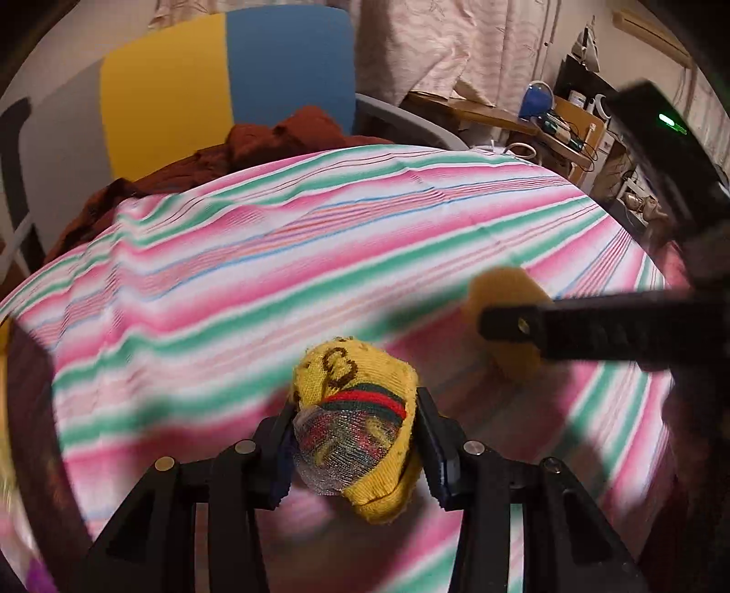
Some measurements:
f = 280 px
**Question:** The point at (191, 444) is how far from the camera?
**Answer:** 11.4 centimetres

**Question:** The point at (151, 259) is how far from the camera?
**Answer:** 19.0 centimetres

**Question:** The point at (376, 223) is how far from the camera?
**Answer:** 23.8 centimetres

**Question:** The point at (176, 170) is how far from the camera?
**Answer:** 51.9 centimetres

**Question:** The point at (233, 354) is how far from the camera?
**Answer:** 15.3 centimetres

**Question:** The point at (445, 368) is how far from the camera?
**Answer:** 16.1 centimetres

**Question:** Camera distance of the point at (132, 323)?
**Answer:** 14.0 centimetres

